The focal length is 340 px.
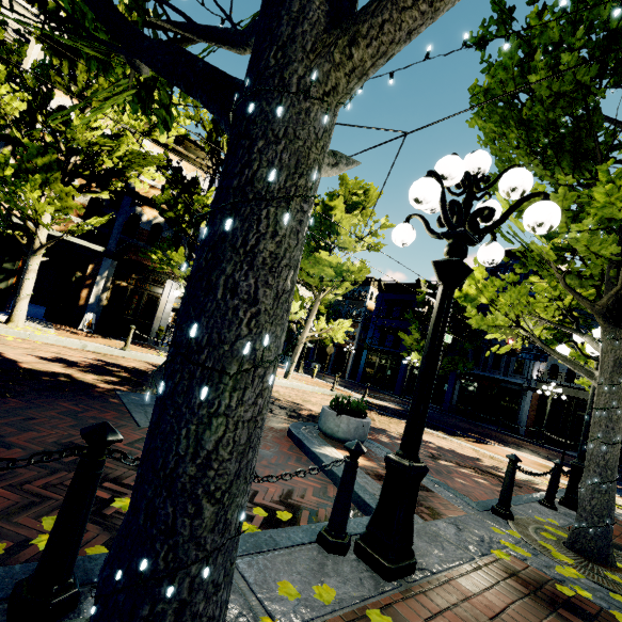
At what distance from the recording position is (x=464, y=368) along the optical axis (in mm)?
28657

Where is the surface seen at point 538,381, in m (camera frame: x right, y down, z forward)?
(16.07, 5.02, 24.40)

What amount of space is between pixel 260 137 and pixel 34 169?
1167 centimetres

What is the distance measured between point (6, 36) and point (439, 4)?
17.9 m

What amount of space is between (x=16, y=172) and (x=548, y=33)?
39.4 feet

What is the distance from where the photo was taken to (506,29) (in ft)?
18.3

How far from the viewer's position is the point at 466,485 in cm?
653

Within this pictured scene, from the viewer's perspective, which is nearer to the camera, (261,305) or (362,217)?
(261,305)

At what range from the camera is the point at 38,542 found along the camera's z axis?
84.1 inches

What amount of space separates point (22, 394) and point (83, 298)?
10.9 meters

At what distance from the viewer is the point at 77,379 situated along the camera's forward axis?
21.2ft

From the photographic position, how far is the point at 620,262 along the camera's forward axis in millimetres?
3931

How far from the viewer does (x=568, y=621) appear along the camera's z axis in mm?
2743

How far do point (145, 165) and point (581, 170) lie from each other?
38.6ft

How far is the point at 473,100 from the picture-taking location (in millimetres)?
5682

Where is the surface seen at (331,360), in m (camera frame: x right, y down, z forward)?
(2.35, 5.91, 40.72)

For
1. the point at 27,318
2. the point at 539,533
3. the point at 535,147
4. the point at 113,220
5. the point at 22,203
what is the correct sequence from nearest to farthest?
1. the point at 539,533
2. the point at 535,147
3. the point at 22,203
4. the point at 27,318
5. the point at 113,220

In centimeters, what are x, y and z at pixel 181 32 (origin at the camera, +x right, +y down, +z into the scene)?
(-72, -155, 193)

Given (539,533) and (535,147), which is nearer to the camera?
(539,533)

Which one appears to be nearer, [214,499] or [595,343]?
[214,499]

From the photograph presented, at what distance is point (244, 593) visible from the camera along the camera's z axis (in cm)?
202

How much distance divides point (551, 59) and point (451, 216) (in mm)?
3761

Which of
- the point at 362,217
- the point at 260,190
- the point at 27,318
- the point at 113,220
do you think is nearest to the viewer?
the point at 260,190
